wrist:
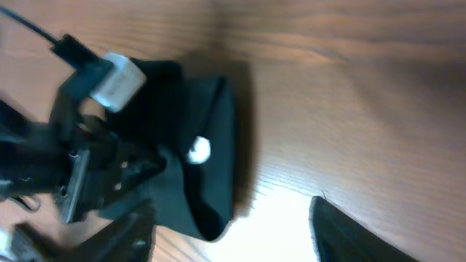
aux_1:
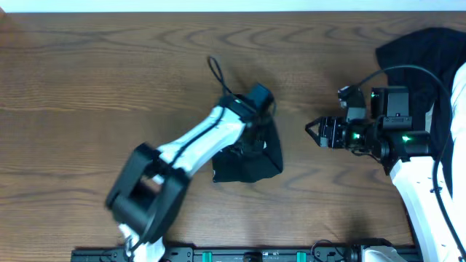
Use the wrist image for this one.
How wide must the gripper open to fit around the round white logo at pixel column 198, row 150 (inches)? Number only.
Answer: 0.9
